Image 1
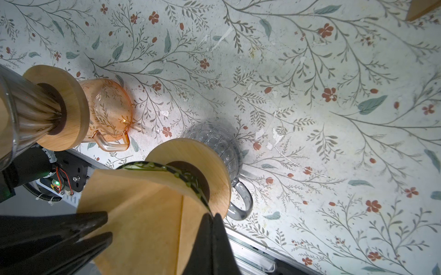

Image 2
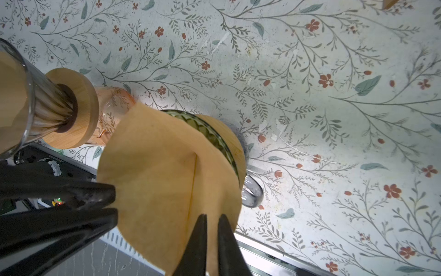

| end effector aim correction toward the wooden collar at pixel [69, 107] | 7.0 inches left, then 1.1 inches up. |
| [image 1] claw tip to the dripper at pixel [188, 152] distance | 2.7 inches. |
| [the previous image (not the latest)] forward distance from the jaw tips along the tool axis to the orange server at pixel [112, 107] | 8.4 inches. |
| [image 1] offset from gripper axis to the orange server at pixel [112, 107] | 7.1 inches left, then 0.0 inches up. |
